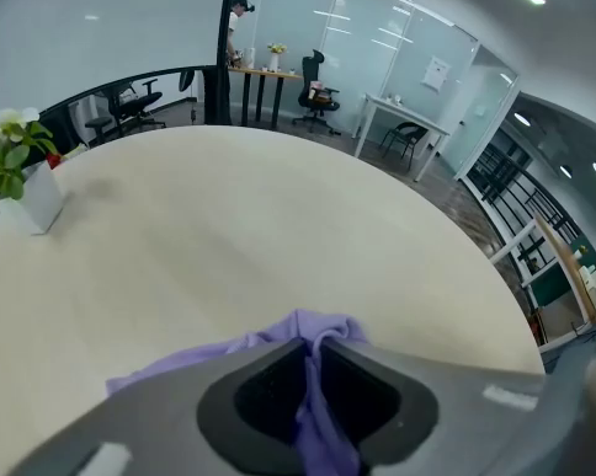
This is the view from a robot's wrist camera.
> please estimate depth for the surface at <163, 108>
It's about 252.7 cm away.
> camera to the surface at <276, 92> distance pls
Roughly 203.5 cm.
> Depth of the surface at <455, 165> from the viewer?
Approximately 301.8 cm.
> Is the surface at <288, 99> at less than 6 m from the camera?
Yes
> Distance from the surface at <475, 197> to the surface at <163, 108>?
It's about 585.1 cm.
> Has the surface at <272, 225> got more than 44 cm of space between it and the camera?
No
